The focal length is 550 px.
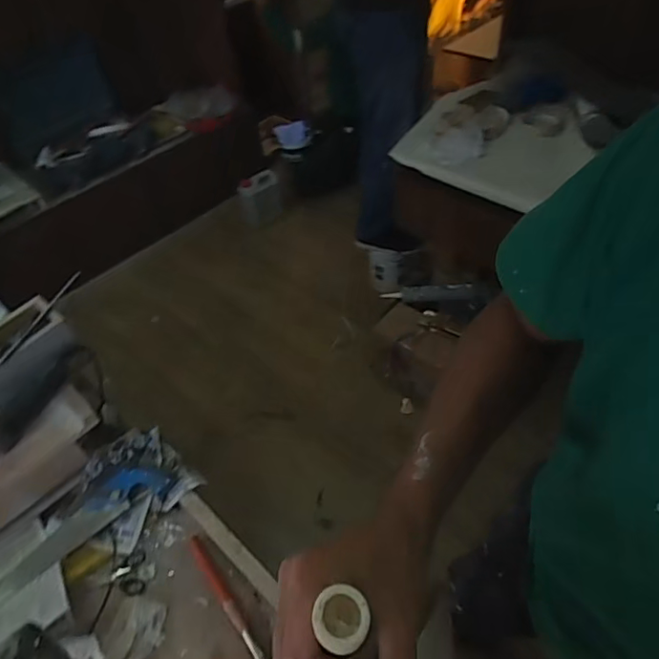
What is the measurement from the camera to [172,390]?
1.973 meters

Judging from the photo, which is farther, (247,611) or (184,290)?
(184,290)

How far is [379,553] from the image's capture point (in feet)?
1.144

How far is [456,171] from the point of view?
4.088 feet

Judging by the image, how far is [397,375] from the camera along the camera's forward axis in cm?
170.3

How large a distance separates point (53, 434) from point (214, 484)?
629 mm

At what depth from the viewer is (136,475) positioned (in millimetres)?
1277

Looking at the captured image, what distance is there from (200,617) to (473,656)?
588 millimetres

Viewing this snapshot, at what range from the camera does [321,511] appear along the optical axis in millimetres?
1629

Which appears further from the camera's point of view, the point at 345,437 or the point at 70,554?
the point at 345,437

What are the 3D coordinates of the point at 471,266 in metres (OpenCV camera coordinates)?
(0.529, -0.237, 2.055)

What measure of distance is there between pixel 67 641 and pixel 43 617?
8.0 centimetres

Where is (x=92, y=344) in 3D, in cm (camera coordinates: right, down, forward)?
(-87.2, 5.0, 204.2)

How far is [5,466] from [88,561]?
266 millimetres

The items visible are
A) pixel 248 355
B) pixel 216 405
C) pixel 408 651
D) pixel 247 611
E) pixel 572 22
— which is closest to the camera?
pixel 408 651

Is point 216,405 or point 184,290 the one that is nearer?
point 216,405

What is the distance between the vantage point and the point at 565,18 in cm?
135.4

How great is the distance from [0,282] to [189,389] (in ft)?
2.971

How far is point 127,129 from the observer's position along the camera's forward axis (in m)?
2.392

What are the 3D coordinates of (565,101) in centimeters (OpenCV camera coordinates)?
(61.0, -58.9, 139.2)

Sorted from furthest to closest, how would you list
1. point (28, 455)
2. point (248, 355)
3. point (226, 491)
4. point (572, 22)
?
point (248, 355) > point (226, 491) > point (572, 22) > point (28, 455)

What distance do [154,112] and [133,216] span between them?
503 millimetres

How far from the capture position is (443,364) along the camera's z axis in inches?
64.90
